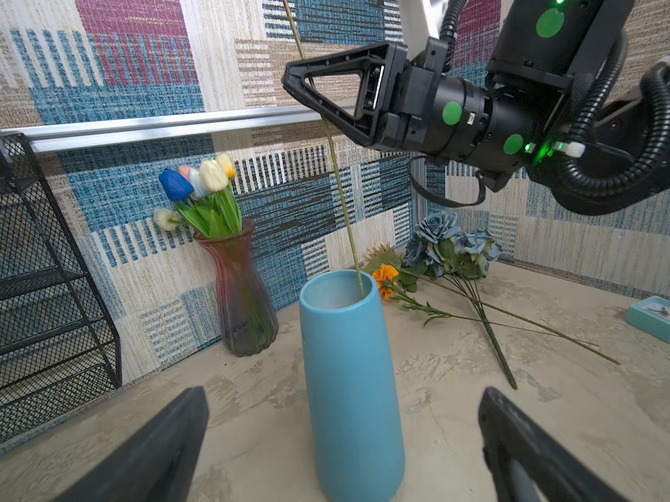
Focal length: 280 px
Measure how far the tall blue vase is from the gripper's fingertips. 15.1cm.
